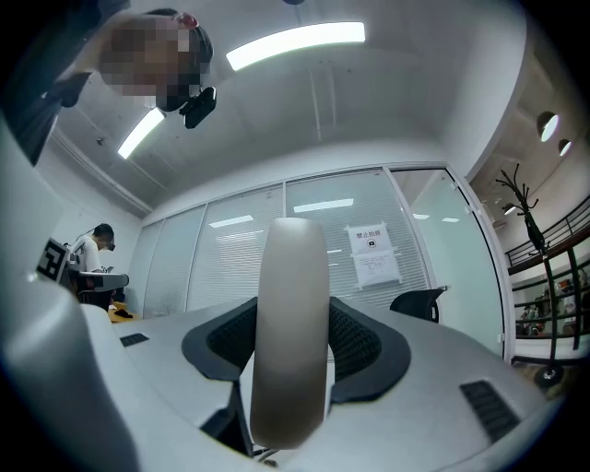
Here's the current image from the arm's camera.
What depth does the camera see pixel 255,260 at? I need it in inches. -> It's 44.0 in away.
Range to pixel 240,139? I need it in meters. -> Somewhere near 1.890 m.
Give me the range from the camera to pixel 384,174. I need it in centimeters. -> It's roughly 118.0 cm from the lens.
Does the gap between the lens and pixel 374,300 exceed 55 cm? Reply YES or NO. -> YES
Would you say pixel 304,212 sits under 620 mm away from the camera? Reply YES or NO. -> NO
